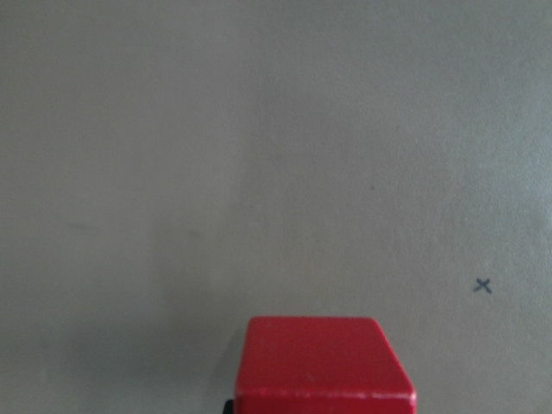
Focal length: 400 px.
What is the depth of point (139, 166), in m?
0.178
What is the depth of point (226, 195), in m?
0.179
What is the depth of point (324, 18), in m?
0.169
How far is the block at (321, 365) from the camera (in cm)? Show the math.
Real size: about 4.6 cm
Endpoints: (241, 365), (400, 365)
Size in pixels = 400 - 241 = 159 px
Distance from the camera = focal length * real size / size in pixels = 400 * 4.6 / 159 = 11.6 cm
